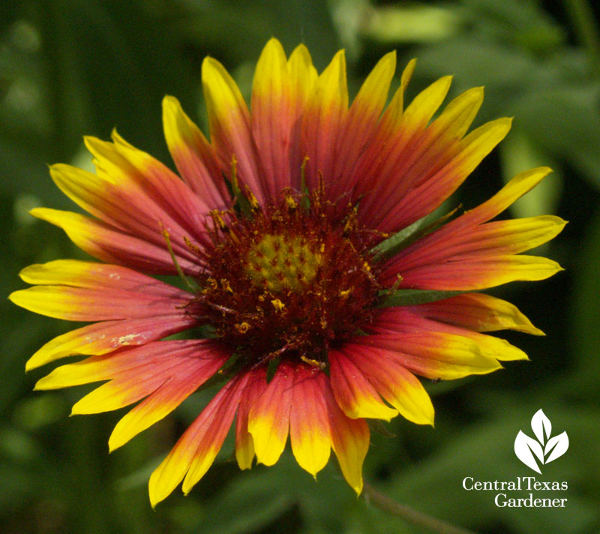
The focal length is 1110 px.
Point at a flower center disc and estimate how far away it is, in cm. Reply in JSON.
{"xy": [287, 278], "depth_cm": 10.6}
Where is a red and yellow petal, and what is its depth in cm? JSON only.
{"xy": [481, 247], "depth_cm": 9.7}
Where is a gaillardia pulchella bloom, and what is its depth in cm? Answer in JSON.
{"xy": [284, 268], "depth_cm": 10.7}
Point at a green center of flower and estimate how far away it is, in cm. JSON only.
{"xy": [282, 262], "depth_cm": 10.7}
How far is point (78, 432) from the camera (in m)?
0.139
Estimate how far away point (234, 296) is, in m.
0.107
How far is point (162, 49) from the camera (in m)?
0.137
